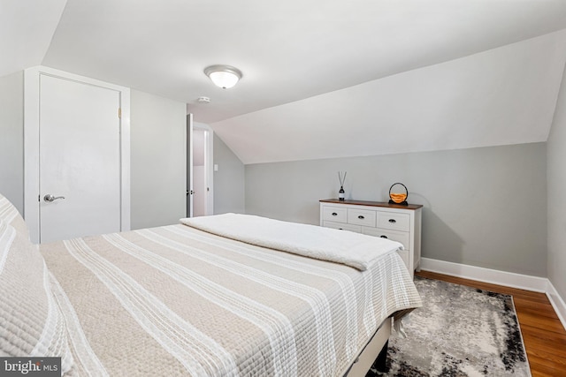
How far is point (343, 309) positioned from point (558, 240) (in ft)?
7.86

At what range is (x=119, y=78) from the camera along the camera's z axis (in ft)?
8.82

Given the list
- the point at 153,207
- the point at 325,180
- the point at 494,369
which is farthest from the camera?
the point at 325,180

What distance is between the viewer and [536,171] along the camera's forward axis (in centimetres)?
257

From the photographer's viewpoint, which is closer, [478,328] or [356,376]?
[356,376]

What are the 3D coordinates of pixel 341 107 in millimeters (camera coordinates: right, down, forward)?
(758, -1049, 3227)

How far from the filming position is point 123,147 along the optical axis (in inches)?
116

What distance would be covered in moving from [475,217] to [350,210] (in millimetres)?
1401

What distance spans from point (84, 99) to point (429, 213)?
424 centimetres

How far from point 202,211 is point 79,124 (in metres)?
2.85

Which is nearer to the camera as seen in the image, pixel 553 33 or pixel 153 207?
pixel 553 33

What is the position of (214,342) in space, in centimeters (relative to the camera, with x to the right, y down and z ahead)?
(-17, 39, 63)

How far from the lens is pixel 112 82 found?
281 cm

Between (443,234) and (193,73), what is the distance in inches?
135

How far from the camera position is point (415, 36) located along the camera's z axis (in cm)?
189

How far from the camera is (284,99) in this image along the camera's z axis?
334cm

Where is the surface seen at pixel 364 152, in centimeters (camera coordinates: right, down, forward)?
(121, -54, 371)

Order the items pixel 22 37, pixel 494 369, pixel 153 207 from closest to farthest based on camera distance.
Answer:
pixel 494 369 < pixel 22 37 < pixel 153 207

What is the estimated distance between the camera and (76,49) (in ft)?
6.95

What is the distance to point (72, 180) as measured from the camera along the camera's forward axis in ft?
8.70

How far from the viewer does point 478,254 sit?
2.87 m

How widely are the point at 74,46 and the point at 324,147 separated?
3143 millimetres

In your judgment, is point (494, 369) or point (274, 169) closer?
point (494, 369)
